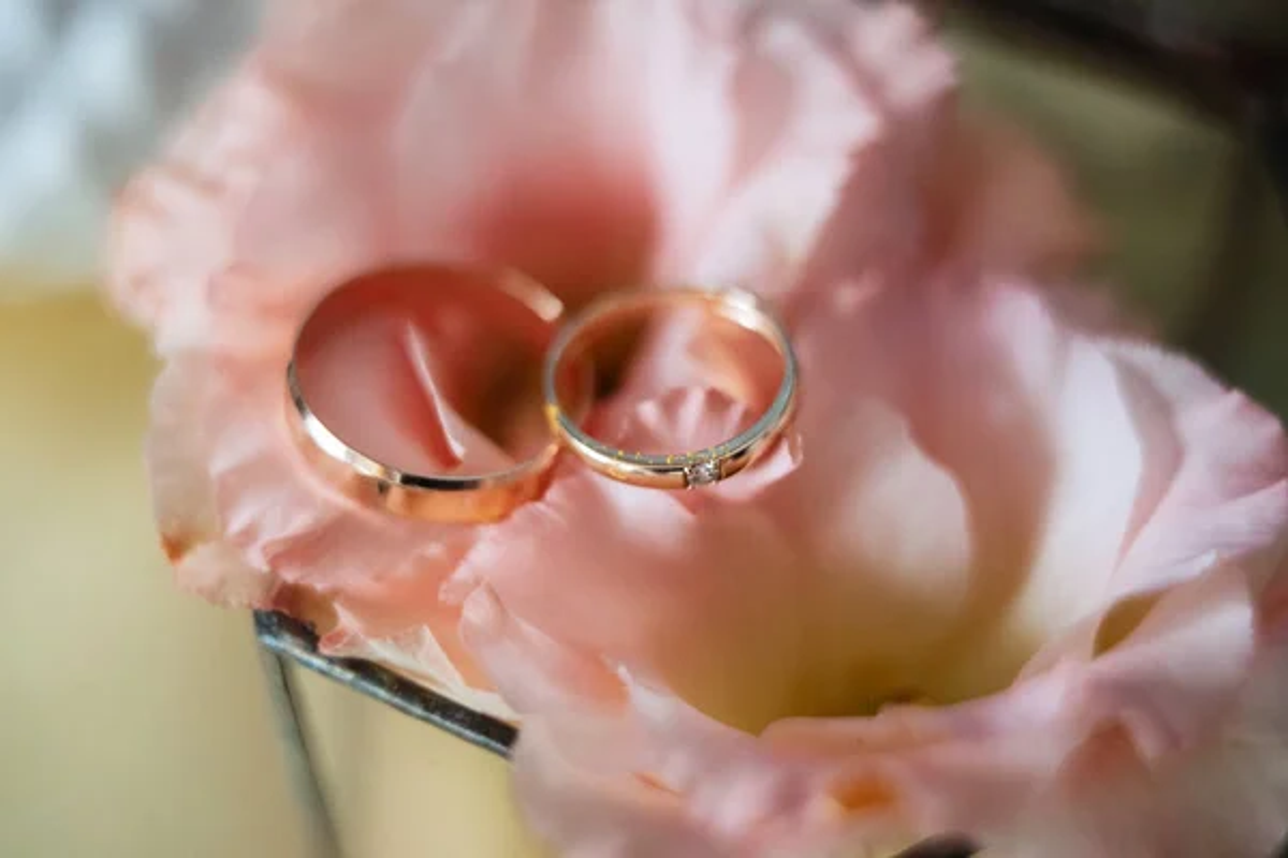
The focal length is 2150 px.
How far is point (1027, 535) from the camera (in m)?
0.169
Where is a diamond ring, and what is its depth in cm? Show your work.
Position in the image: (666, 462)
Edge pixels: (544, 385), (795, 391)
Apparent span = √((795 - 544)² + (391 - 385)²) = 251 px
Real span ≈ 2.0 cm
Depth = focal length · real span / apparent span = 2150 · 2.0 / 251 = 17.1 cm
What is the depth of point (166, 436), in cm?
16.7
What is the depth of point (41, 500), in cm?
21.0
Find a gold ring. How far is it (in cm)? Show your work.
Position in the image: (385, 475)
Edge pixels: (398, 513), (454, 267)
Apparent span = √((454 - 398)² + (513 - 267)²) = 252 px
Real span ≈ 2.0 cm
Depth = focal length · real span / apparent span = 2150 · 2.0 / 252 = 17.1 cm
